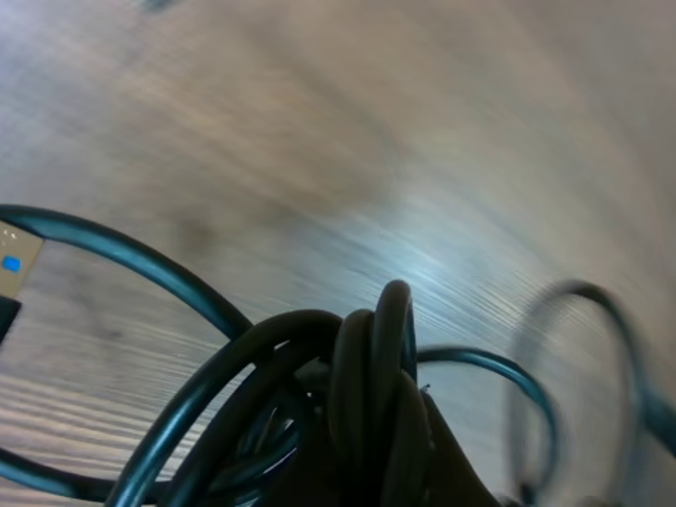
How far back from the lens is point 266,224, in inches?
8.8 inches.
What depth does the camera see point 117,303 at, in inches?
8.3 inches.
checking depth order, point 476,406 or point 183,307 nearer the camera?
Point 183,307.
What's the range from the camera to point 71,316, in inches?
8.0 inches.
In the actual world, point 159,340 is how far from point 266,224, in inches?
2.9 inches.
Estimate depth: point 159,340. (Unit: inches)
8.8 inches.
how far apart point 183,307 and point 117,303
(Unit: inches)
1.1 inches.
